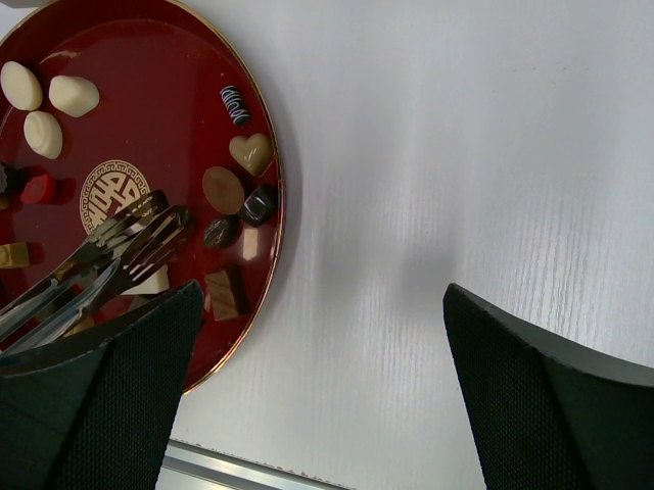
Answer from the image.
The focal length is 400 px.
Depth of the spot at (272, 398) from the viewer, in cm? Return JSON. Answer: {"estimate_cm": 27.8}
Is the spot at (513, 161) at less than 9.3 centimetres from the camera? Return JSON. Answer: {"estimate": false}
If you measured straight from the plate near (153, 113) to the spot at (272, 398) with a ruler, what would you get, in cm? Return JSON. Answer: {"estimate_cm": 22.3}
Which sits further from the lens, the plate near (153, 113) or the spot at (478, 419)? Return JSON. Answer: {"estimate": "plate near (153, 113)"}
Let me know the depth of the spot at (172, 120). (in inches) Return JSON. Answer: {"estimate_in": 11.4}
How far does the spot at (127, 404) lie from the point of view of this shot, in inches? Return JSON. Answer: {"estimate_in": 3.8}
